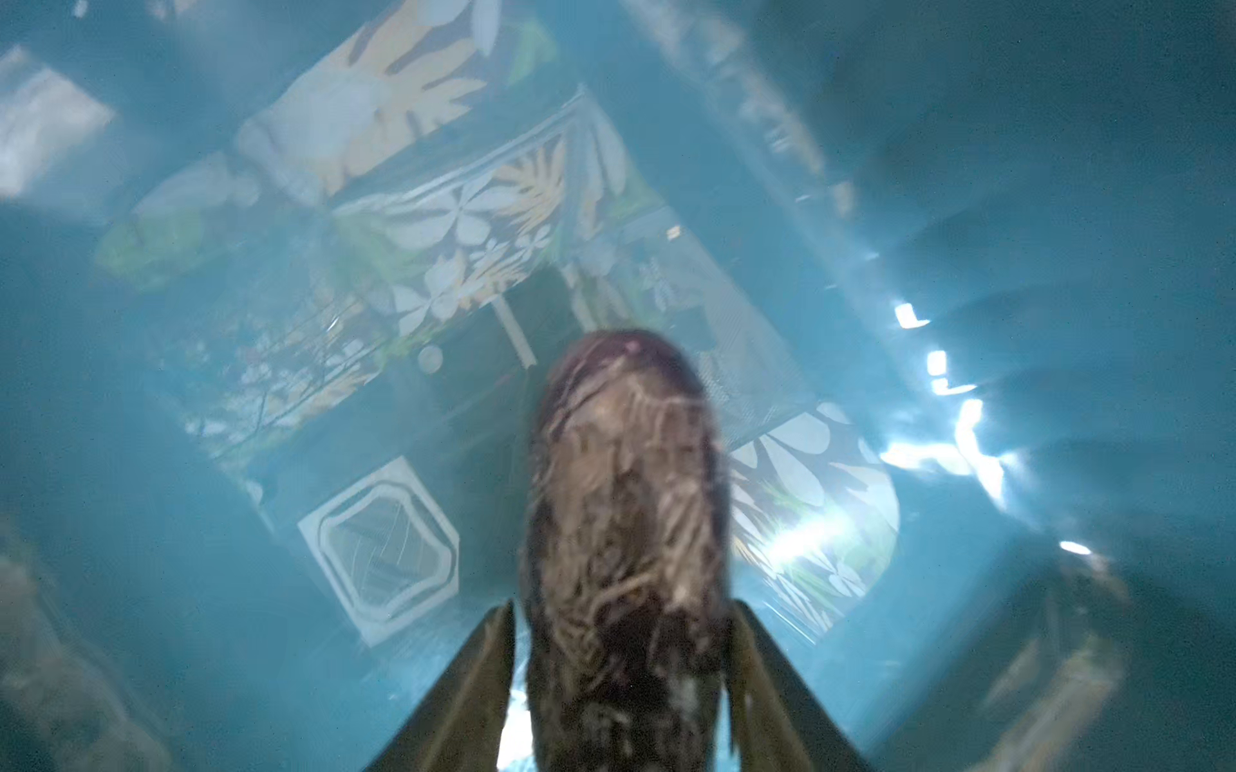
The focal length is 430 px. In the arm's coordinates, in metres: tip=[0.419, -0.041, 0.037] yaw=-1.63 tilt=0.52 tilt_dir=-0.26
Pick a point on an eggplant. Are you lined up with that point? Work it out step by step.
Eggplant: at (622, 534)
Going straight down, the gripper lands at: (617, 631)
Gap right in the picture ≈ -0.002 m
Gap up in the picture ≈ 0.026 m
Picture right, in the arm's axes = (cos(yaw), sin(yaw)) = (cos(-1.63), sin(-1.63)) = (-0.059, -0.998)
Picture up, in the arm's axes = (-sin(yaw), cos(yaw)) = (0.998, -0.059)
Move = gap right × picture right + gap up × picture up = -0.002 × (-0.059, -0.998) + 0.026 × (0.998, -0.059) = (0.026, 0.000) m
Target = tip + move = (0.419, -0.041) + (0.026, 0.000) = (0.445, -0.041) m
Distance to move = √(0.026² + 0.000²) = 0.026 m
Lined up (within 0.02 m)? 0.026 ≥ 0.02, so no
